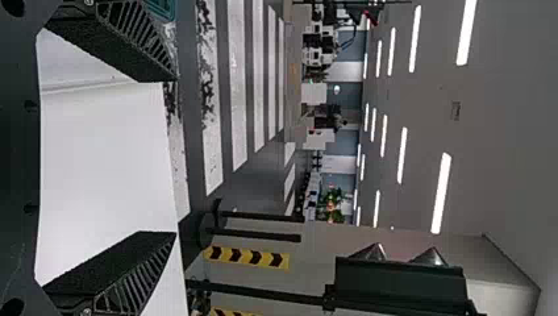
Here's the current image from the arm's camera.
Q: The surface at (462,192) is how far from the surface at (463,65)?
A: About 1.60 m.
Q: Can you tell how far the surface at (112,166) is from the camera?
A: About 0.48 m.
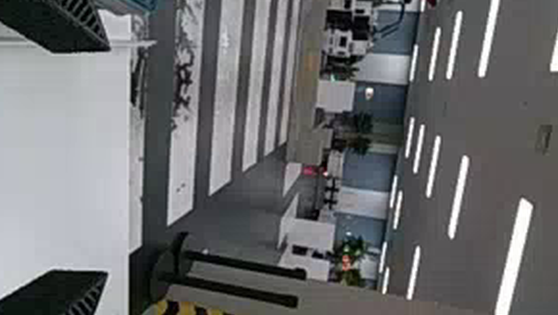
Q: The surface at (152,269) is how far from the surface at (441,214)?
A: About 6.02 m.
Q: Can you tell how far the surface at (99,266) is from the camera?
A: About 0.62 m.
